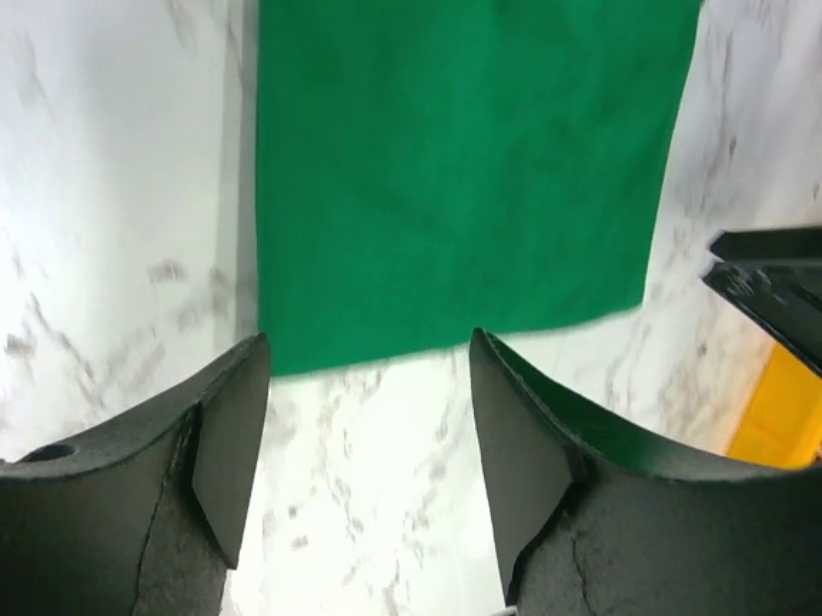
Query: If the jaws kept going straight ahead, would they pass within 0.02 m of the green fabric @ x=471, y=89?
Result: No
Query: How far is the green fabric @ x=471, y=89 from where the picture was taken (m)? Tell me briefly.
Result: About 0.250 m.
